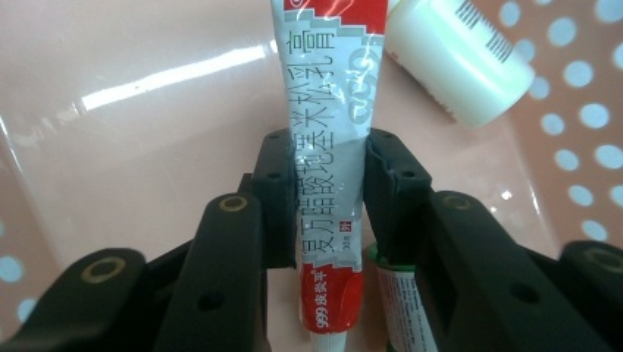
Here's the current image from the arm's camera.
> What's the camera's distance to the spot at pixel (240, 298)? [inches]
From where the picture was taken, the spot at pixel (240, 298) is about 2.0 inches away.
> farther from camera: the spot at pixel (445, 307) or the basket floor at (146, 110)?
In terms of distance to the camera, between the spot at pixel (445, 307) and the basket floor at (146, 110) the larger belongs to the basket floor at (146, 110).
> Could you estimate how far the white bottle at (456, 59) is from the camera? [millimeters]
The camera sees the white bottle at (456, 59) at a depth of 113 millimeters.
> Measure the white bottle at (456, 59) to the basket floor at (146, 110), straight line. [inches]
The distance separating the white bottle at (456, 59) and the basket floor at (146, 110) is roughly 4.7 inches.
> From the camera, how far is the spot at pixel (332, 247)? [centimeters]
The camera is separated from the spot at pixel (332, 247) by 10.5 centimeters.
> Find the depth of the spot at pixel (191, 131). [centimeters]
From the lens, the spot at pixel (191, 131) is about 12.8 centimeters away.
